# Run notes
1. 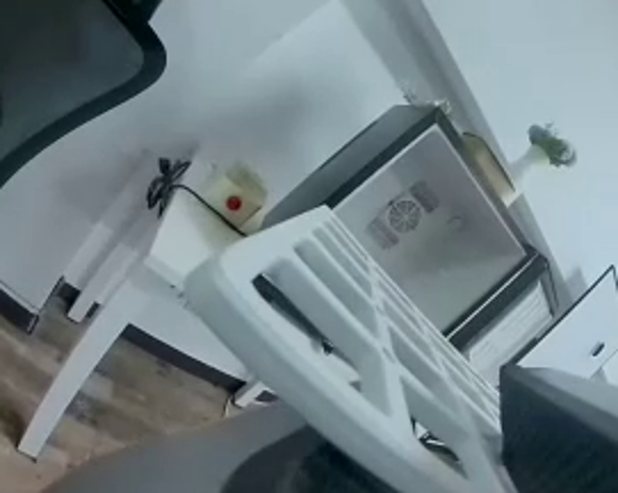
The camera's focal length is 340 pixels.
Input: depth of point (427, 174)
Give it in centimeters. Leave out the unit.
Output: 76
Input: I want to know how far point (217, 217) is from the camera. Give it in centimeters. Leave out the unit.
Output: 77
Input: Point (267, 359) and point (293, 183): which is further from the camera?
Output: point (293, 183)
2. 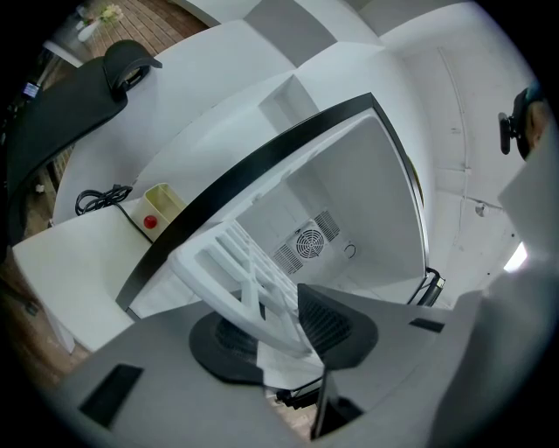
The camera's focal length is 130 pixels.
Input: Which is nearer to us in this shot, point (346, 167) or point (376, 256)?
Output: point (346, 167)
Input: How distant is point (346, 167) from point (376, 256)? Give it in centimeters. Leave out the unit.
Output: 27
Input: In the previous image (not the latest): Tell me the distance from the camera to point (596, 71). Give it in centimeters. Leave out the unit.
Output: 84
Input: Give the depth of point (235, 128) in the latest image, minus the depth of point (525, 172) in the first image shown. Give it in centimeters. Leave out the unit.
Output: -25
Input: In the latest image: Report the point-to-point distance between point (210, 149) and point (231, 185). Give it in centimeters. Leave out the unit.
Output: 50
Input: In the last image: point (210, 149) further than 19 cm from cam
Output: Yes
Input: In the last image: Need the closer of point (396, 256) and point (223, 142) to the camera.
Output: point (396, 256)
